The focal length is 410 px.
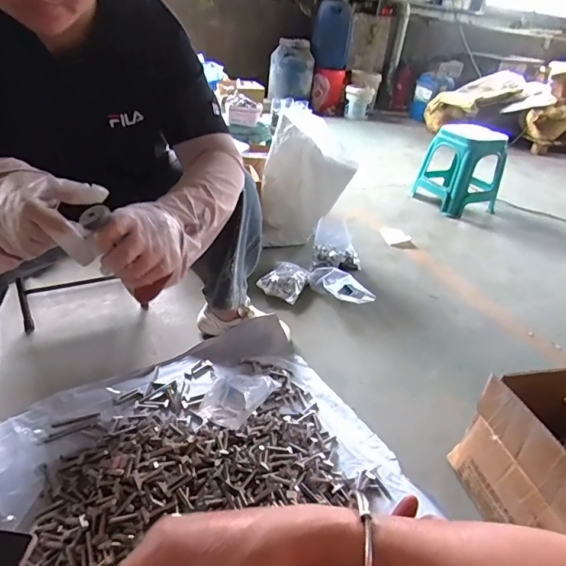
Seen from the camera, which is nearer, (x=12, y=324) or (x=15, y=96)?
(x=15, y=96)

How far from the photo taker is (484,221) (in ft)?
7.292

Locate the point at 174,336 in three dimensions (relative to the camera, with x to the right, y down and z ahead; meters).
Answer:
(-0.306, 0.151, 1.168)

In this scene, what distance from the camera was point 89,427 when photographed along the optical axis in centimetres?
88.4

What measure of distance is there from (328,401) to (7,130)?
861 mm

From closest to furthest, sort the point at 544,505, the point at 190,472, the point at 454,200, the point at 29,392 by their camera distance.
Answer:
the point at 544,505 < the point at 190,472 < the point at 29,392 < the point at 454,200

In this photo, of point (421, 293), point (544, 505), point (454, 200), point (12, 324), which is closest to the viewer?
point (544, 505)

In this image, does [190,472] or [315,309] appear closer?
[190,472]

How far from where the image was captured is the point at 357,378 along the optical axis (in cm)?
111.3

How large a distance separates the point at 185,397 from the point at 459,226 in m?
1.687

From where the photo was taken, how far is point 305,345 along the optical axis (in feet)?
3.969

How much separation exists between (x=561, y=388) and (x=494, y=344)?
1.551ft

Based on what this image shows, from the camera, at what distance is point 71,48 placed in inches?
26.62

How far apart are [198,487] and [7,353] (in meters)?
0.674

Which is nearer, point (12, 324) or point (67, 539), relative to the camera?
point (67, 539)

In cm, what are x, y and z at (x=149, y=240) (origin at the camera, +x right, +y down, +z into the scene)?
(-15.1, -4.8, 46.8)

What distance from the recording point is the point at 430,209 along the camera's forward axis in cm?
224.4

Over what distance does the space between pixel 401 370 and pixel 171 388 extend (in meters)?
0.595

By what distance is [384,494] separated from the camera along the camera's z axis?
820mm

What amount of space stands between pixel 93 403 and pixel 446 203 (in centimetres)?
193.2

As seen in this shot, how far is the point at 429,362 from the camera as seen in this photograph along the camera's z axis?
45.28 inches

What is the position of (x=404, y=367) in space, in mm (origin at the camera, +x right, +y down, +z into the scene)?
(328, 229, 1116)

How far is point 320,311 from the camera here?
1323 mm
